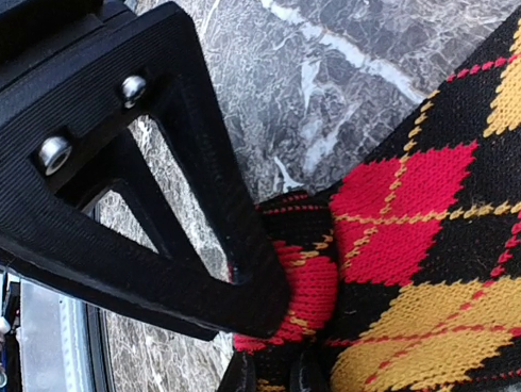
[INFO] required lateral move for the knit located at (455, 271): Right.
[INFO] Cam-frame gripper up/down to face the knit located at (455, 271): Up.
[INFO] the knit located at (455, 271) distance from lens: 7.1 cm.
